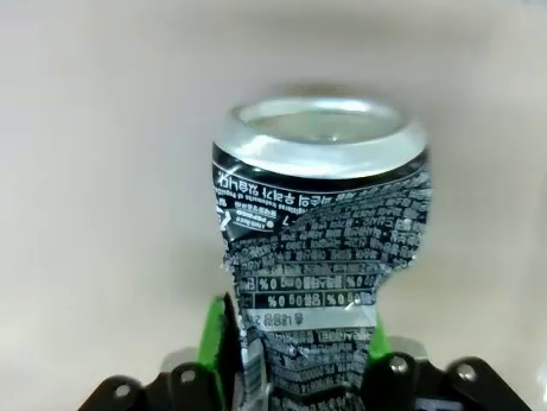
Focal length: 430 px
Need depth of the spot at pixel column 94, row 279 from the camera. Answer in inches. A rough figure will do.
9 inches
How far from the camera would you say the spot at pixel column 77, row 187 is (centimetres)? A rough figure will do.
21 centimetres
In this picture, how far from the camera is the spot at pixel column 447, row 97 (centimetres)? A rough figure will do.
18 centimetres
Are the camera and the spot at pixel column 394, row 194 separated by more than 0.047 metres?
yes
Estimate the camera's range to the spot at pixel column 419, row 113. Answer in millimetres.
183 millimetres
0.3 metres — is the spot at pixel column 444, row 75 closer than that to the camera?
yes
